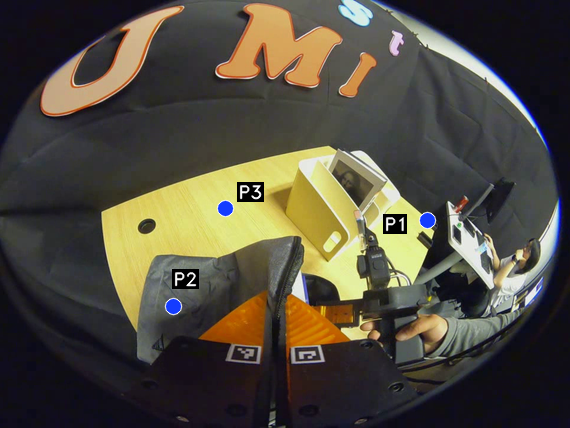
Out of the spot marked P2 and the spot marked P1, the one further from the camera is the spot marked P1.
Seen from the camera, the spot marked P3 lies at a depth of fifty-six centimetres.
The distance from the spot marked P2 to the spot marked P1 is one hundred eight centimetres.
